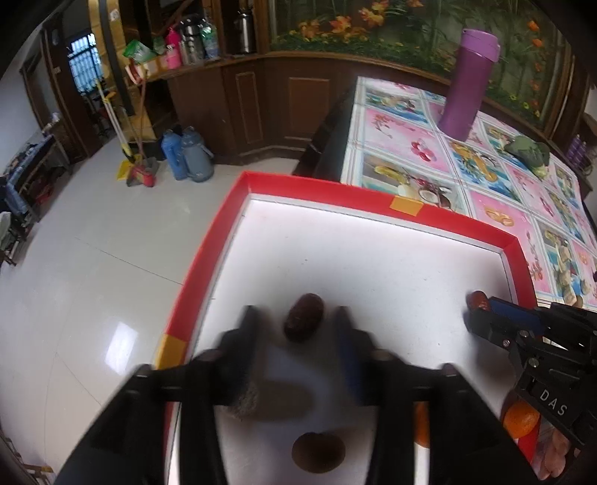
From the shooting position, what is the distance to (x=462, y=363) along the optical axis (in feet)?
0.371

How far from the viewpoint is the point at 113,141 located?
2.097 m

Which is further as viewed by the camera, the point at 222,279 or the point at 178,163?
the point at 178,163

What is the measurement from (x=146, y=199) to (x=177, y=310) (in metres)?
1.647

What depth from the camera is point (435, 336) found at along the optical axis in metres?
0.125

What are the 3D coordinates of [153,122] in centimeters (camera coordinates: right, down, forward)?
(-111.4, -101.7, 132.8)

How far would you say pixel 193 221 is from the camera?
121.4cm

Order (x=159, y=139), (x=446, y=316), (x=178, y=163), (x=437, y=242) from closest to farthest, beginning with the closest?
(x=446, y=316) → (x=437, y=242) → (x=178, y=163) → (x=159, y=139)

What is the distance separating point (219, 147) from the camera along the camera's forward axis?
134.8 centimetres

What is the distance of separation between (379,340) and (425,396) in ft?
0.208

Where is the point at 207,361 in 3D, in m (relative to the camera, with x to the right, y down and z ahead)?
(-0.033, 0.040, 0.074)

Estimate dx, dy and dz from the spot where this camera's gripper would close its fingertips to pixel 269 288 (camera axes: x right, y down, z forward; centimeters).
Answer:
(-1.6, -1.3, 1.1)

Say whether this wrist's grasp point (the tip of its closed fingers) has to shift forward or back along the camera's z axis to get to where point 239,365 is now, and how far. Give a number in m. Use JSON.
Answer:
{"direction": "back", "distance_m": 0.047}

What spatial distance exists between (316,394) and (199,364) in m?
0.069

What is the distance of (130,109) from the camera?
1.180m

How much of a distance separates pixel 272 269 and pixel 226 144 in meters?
1.436

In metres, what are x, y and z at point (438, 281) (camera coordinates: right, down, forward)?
(0.106, 0.022, 0.147)

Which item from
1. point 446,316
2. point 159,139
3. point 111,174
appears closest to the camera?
point 446,316

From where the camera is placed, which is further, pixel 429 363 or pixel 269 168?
pixel 269 168

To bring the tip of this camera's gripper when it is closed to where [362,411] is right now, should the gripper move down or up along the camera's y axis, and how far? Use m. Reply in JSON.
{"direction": "down", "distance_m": 0.053}

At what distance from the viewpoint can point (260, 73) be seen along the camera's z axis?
0.989 m

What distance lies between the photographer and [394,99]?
0.366 metres

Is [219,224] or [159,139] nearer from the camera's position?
[219,224]

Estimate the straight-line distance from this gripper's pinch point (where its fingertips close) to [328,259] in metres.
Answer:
0.044

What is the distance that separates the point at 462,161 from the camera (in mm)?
256

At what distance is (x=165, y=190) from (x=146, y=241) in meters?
0.438

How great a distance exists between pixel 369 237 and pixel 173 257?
1.160 metres
